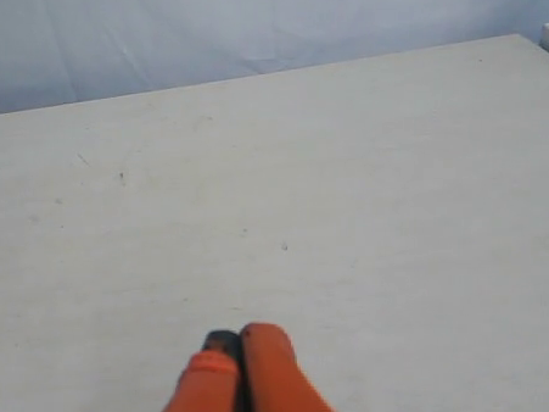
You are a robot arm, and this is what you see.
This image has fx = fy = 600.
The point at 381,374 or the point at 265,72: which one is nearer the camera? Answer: The point at 381,374.
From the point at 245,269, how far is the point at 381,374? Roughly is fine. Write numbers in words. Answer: Twelve centimetres.
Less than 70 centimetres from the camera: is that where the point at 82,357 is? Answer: Yes.
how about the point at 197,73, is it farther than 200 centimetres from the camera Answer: No.
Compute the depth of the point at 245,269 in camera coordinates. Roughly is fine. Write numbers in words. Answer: Forty-one centimetres.
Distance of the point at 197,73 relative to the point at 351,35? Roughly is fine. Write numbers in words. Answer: Eighteen centimetres.
